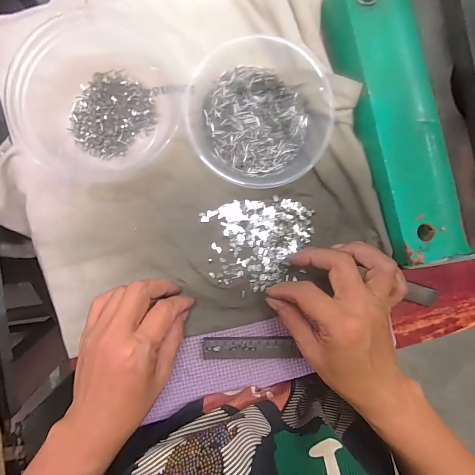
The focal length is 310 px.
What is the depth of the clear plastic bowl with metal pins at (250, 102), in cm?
27.3
